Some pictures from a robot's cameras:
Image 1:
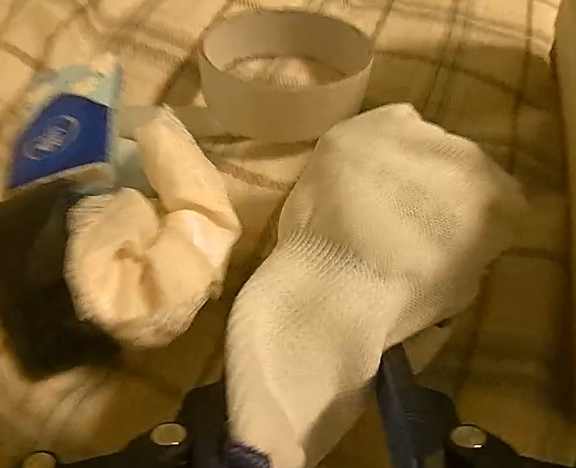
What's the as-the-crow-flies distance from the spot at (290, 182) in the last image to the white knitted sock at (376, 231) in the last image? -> Approx. 3.5 inches
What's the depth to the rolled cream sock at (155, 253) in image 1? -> Approx. 5.1 inches
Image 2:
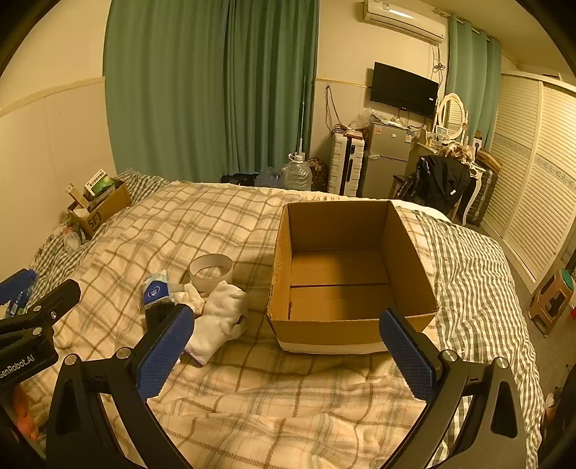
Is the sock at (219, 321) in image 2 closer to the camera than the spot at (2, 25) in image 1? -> No
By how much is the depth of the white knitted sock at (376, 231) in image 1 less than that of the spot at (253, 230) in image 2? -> 15.7 inches
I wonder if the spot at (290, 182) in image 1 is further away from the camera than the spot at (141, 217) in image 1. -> Yes
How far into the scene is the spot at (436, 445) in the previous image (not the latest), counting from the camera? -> Approx. 3.0 inches
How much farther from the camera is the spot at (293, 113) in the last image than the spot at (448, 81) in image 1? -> 72.5 inches
